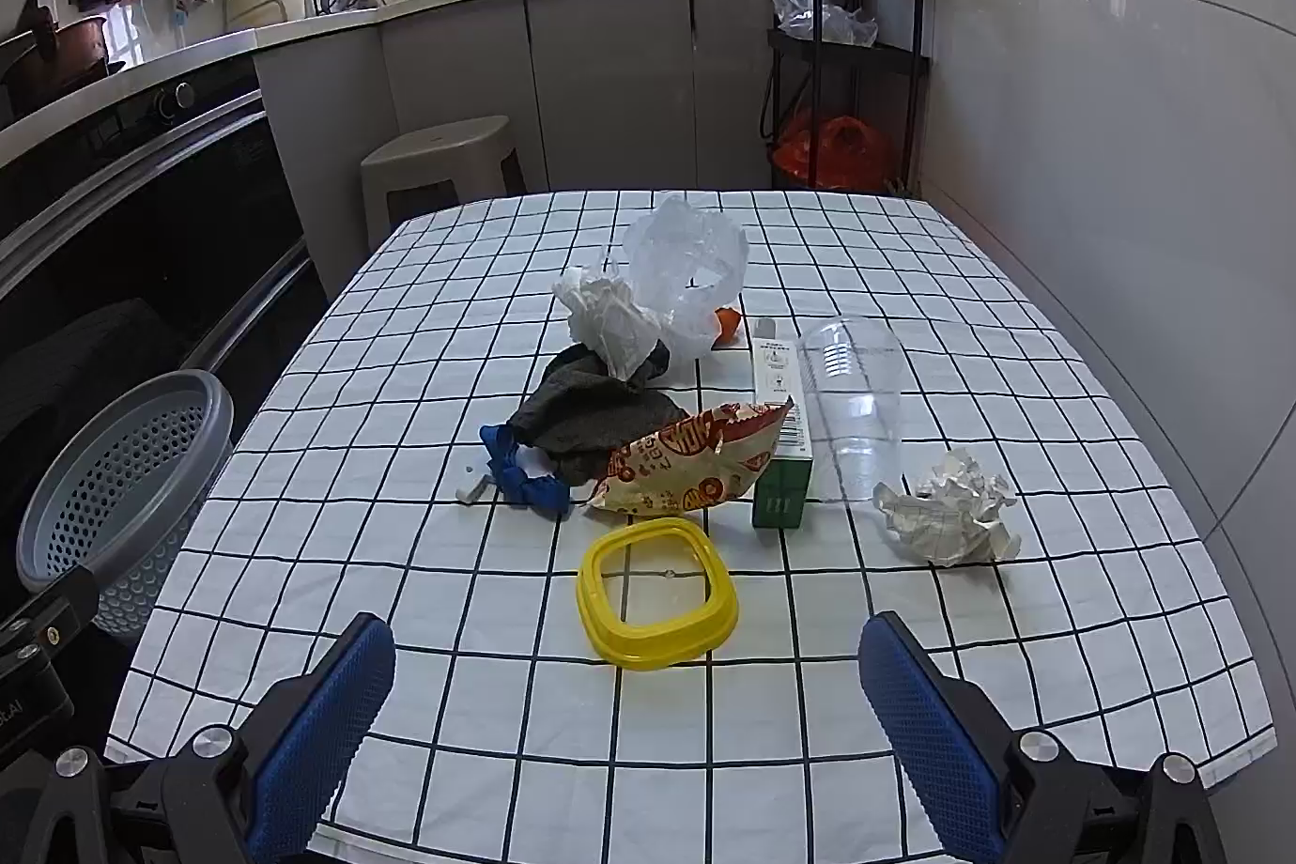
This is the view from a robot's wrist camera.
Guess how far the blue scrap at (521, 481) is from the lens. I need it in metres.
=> 0.308 m
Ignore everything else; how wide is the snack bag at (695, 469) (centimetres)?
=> 4.4 cm
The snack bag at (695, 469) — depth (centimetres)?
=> 26.0 cm
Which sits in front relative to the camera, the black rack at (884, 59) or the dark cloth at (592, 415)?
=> The dark cloth
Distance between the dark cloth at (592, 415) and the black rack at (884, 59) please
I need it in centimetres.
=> 86.3 cm
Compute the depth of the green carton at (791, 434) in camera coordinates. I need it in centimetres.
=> 26.3 cm
